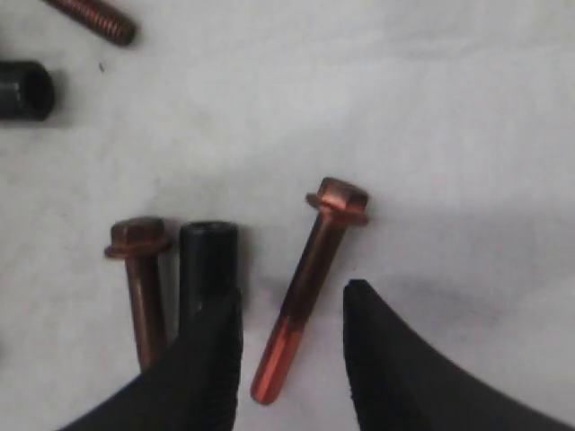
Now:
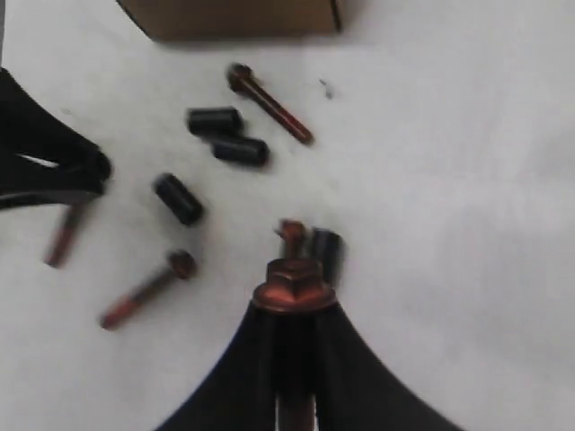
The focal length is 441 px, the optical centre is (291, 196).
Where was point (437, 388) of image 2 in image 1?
out of view
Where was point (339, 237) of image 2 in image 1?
moved
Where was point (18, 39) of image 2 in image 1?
out of view
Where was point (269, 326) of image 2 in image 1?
on the gripper
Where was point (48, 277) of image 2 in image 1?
out of view
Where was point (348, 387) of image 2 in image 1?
on the gripper
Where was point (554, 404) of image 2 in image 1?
out of view
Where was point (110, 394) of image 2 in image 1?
out of view
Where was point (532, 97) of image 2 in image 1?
out of view
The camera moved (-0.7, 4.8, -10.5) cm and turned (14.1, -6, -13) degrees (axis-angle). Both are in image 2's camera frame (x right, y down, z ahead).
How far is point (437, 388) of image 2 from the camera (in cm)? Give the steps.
Match in image 1: out of view, so can't triangulate
Depth ≈ 21.8 cm
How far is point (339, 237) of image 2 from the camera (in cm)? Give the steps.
Match in image 1: it moved, so can't triangulate
Depth ≈ 24.0 cm
